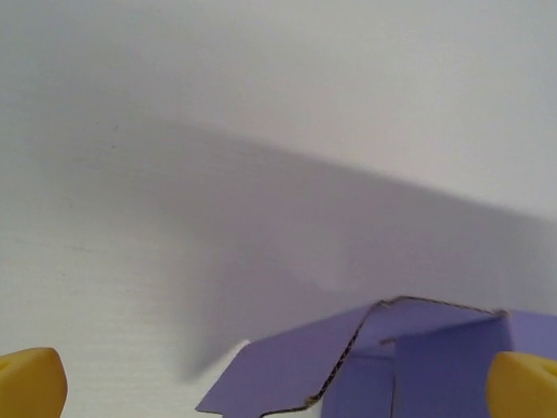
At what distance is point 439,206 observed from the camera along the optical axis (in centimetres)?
26.9

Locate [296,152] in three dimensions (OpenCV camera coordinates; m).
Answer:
(0.010, -0.030, 0.225)

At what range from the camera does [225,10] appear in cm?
21.6

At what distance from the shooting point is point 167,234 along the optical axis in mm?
190

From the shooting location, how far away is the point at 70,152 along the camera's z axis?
0.17 meters

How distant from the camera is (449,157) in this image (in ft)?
0.92

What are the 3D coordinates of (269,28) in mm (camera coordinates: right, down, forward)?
(-5, -96, 226)

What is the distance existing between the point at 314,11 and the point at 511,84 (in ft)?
0.58

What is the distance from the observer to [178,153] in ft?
0.64

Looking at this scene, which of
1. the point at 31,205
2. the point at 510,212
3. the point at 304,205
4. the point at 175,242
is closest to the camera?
the point at 31,205

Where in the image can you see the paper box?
[302, 377]

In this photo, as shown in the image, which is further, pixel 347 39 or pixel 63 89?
pixel 347 39

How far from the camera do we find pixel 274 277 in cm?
21.1

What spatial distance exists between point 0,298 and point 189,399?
87 mm

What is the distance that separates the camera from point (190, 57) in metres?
0.20

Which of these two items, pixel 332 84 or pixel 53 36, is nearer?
pixel 53 36

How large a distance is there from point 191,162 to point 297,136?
6.1cm

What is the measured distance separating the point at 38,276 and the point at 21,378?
0.321 ft
